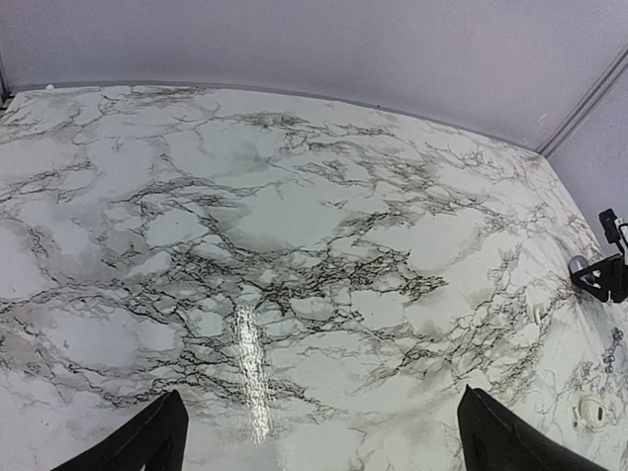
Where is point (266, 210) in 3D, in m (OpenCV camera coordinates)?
(-0.048, -0.025, 0.334)

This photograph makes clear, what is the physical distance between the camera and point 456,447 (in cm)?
24.4

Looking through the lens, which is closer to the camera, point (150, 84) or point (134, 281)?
point (134, 281)

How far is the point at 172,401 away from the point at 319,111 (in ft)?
1.477

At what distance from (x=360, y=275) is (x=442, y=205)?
0.612 ft

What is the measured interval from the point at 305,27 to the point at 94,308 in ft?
1.421

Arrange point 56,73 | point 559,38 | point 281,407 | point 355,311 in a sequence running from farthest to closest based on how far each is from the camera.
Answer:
point 559,38
point 56,73
point 355,311
point 281,407

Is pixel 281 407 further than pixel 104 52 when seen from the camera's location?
No

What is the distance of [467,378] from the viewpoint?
0.290 metres

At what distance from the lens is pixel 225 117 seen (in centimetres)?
39.8

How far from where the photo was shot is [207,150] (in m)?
0.356

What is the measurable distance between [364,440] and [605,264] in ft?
1.465

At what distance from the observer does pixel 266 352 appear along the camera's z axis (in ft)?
0.829

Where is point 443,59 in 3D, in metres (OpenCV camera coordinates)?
(0.223, -0.305, 0.495)

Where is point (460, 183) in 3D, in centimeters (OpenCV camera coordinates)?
(22.6, -8.1, 47.9)

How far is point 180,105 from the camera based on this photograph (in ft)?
1.272

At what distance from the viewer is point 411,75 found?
51.5cm

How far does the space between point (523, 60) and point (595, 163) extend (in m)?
0.351

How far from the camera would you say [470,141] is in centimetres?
58.4

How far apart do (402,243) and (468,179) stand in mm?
222

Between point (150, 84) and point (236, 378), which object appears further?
point (150, 84)

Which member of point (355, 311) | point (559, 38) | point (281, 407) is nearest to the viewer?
point (281, 407)

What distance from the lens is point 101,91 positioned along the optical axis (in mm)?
364
